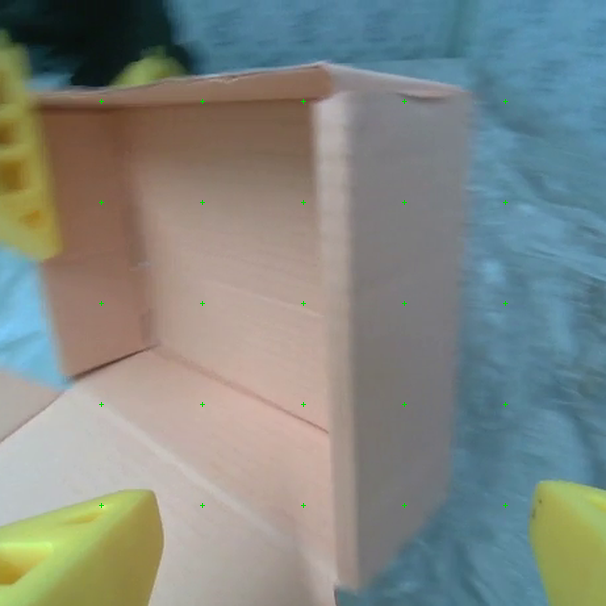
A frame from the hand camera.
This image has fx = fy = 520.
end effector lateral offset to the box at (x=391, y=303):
Right: 0.009 metres.
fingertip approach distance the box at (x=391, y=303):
0.018 metres.
